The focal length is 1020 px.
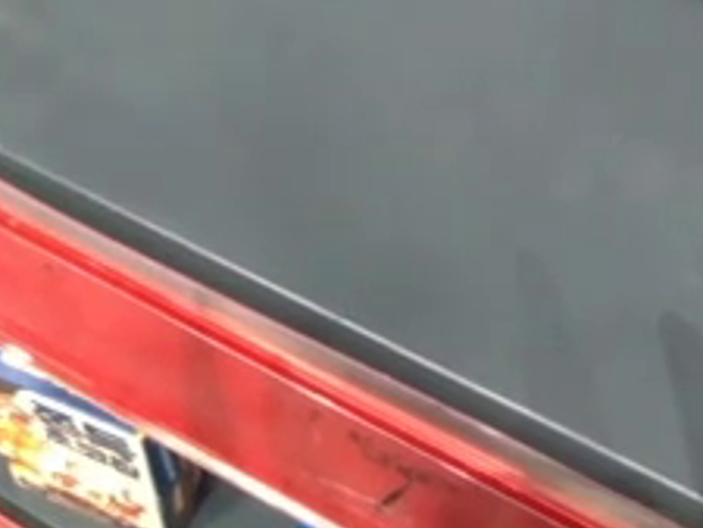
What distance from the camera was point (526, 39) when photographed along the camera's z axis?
26.8cm

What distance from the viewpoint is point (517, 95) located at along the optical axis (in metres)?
0.26

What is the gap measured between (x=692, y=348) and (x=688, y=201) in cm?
3.9

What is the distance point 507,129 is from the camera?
0.827 feet

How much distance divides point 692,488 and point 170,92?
150 mm

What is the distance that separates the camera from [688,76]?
0.26 metres

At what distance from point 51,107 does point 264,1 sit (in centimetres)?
6.4

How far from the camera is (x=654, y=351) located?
223 mm

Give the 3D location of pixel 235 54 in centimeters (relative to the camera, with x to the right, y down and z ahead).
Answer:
(-3.0, -5.5, 26.1)

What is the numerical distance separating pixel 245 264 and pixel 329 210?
2.4cm

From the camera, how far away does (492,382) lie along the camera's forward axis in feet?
0.71

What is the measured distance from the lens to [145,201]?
0.775 feet

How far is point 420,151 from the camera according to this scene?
0.25m

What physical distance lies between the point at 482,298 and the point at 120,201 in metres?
0.09

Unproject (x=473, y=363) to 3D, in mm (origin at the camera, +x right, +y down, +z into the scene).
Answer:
(25, 21, 219)

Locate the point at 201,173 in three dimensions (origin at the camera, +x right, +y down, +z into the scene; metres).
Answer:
(-0.036, -0.022, 0.240)

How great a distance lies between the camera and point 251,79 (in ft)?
0.84
